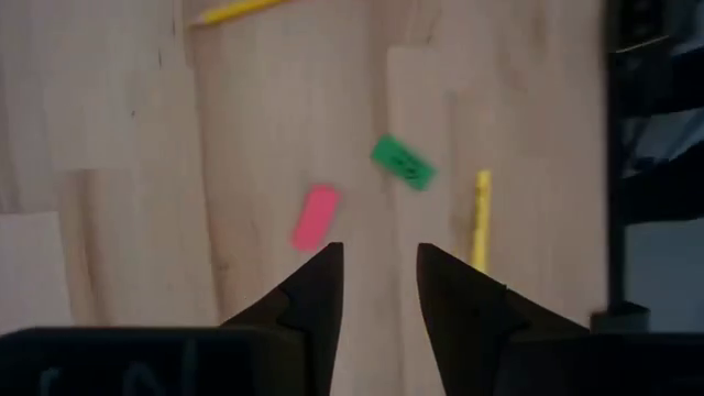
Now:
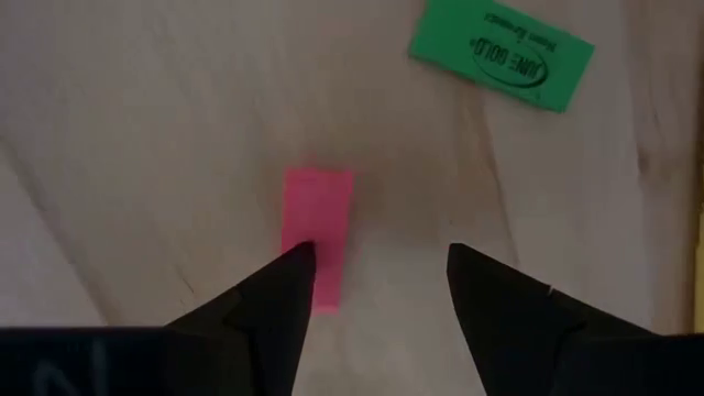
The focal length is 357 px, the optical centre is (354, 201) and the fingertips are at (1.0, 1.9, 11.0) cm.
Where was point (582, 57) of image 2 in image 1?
[432, 171]
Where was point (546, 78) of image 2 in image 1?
[418, 177]
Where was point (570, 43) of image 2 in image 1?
[427, 166]
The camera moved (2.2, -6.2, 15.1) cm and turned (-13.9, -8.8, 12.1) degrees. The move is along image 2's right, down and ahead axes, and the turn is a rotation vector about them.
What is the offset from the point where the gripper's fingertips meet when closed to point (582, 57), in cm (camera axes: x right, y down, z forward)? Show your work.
In image 1: (432, 171)
Lens distortion: small
Corrected for the turn = (432, 171) rotated by (13.9, 8.8, -12.1) degrees = (480, 53)
Disparity in x = 480 - 582 = -102 px
Pixels from centre = 480 - 354 = 126 px
Depth = (focal length × move right - pixels from centre × move ahead) / disparity = (357 × 2.2 - 126 × 15.1) / (-102) = (785.4 - 1902.6) / (-102) = -1117.2 / (-102) = 11.0 cm
Right of the camera = (x - centre x) × depth / focal length = (582 - 354) × 11.0 / 357 = 7.0 cm
Down from the camera = (y - centre y) × depth / focal length = (57 - 201) × 11.0 / 357 = -4.4 cm
From the fingertips = (right, down, depth) - fingertips = (7.0, -4.4, 11.0) - (1.0, 1.9, 11.0) = (6.0, -6.3, 0.0) cm
Between the fingers? no
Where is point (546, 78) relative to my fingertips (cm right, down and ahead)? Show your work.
In image 1: (418, 177)
Lens distortion: small
Corrected for the turn = (418, 177) rotated by (13.9, 8.8, -12.1) degrees = (465, 64)
Disparity in x = 465 - 546 = -81 px
Pixels from centre = 465 - 354 = 111 px
Depth = (focal length × move right - pixels from centre × move ahead) / disparity = (357 × 2.2 - 111 × 15.1) / (-81) = (785.4 - 1676.1) / (-81) = -890.7 / (-81) = 11.0 cm
Right of the camera = (x - centre x) × depth / focal length = (546 - 354) × 11.0 / 357 = 5.9 cm
Down from the camera = (y - centre y) × depth / focal length = (78 - 201) × 11.0 / 357 = -3.8 cm
From the fingertips = (right, down, depth) - fingertips = (5.9, -3.8, 11.0) - (1.0, 1.9, 11.0) = (4.9, -5.7, 0.0) cm
Between the fingers? no
